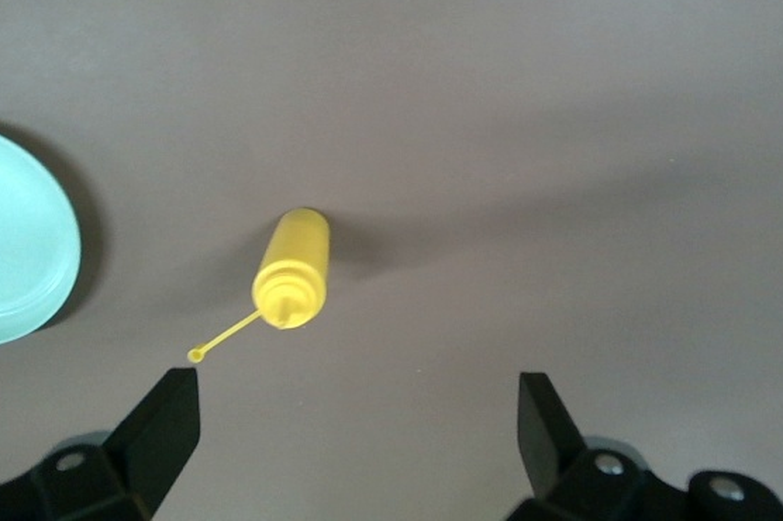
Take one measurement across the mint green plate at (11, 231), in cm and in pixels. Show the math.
Real size ≈ 17.5 cm
Opposite edges: (12, 142), (12, 340)
Apparent size = 340 − 142 = 198 px
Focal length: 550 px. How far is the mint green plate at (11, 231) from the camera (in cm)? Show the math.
Distance from the camera = focal length × real size / apparent size = 550 × 17.5 / 198 = 48.6 cm
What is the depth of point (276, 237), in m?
0.429
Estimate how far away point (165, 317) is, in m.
0.506
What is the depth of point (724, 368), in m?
0.561
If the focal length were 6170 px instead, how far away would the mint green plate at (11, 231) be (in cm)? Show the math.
Distance from the camera = focal length × real size / apparent size = 6170 × 17.5 / 198 = 545.3 cm
